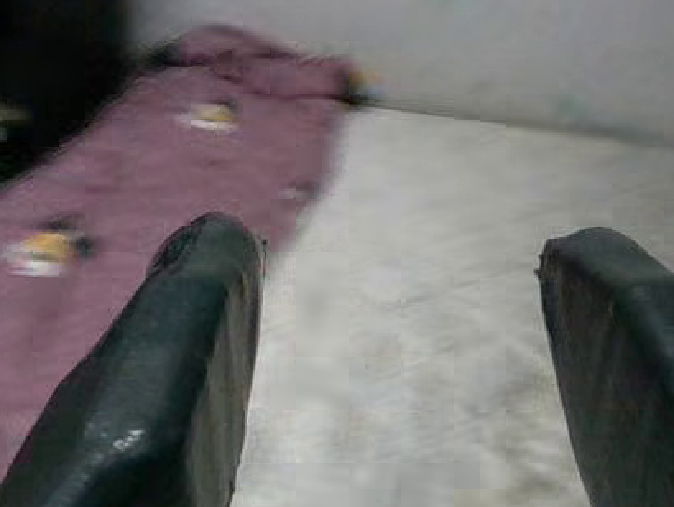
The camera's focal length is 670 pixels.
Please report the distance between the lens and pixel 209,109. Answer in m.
1.241 m

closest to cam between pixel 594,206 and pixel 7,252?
pixel 7,252

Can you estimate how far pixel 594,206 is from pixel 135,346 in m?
1.110 m

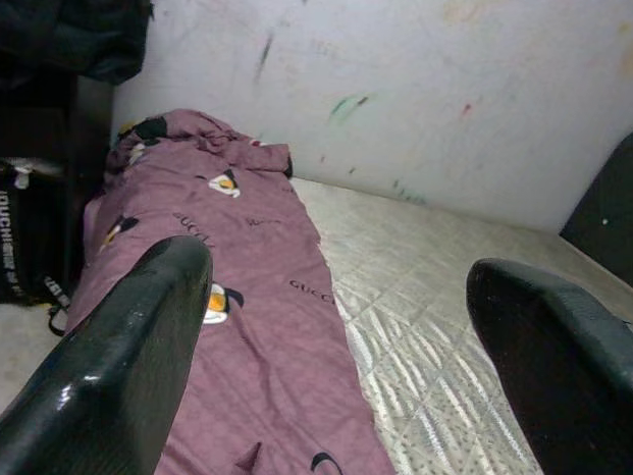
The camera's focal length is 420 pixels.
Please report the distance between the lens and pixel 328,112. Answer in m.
1.374 m

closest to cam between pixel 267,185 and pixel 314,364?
pixel 314,364

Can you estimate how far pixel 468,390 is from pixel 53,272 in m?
1.035 m

